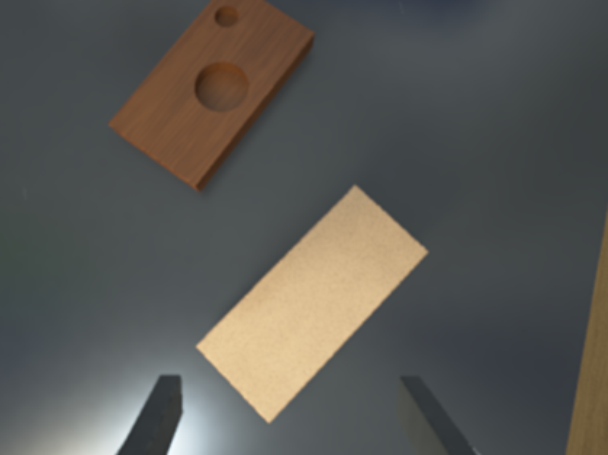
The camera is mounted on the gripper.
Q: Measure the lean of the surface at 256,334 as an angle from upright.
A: Around 90 deg
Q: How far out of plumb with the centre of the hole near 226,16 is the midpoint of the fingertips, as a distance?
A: Around 25.0 centimeters
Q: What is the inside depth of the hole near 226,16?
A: Around 0.7 centimeters
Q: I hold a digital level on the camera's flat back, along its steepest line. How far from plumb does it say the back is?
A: Around 79 deg
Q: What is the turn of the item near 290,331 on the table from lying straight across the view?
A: Around 46 deg
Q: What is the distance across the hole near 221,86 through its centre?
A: Around 4.0 centimeters
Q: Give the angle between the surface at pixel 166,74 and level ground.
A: Around 0 deg
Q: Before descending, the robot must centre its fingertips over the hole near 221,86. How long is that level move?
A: Around 19.5 centimeters
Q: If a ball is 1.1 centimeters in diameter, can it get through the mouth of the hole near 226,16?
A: Yes
